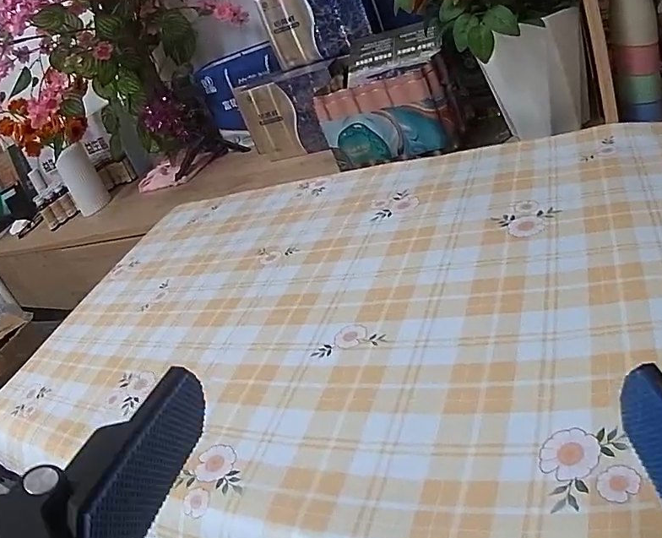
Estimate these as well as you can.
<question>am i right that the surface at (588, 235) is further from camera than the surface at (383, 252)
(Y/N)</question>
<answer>N.</answer>
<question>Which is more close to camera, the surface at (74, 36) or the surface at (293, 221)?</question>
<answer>Of the surface at (74, 36) and the surface at (293, 221), the lower depth value goes to the surface at (293, 221).</answer>
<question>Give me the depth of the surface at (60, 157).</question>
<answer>From where the picture was taken, the surface at (60, 157) is about 124.6 cm away.</answer>
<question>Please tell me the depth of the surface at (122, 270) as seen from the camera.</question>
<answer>From the viewpoint of this photo, the surface at (122, 270) is 81.0 cm away.</answer>
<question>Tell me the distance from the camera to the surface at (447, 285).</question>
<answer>The distance from the camera to the surface at (447, 285) is 47.0 cm.</answer>
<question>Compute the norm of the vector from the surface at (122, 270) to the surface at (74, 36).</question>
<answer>From the surface at (122, 270) to the surface at (74, 36) it is 65.7 cm.</answer>
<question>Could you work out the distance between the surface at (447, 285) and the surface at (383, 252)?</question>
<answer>A straight line from the surface at (447, 285) to the surface at (383, 252) would be 10.8 cm long.</answer>
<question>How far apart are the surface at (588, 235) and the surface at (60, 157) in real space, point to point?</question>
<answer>The 3D distance between the surface at (588, 235) and the surface at (60, 157) comes to 129.0 cm.</answer>
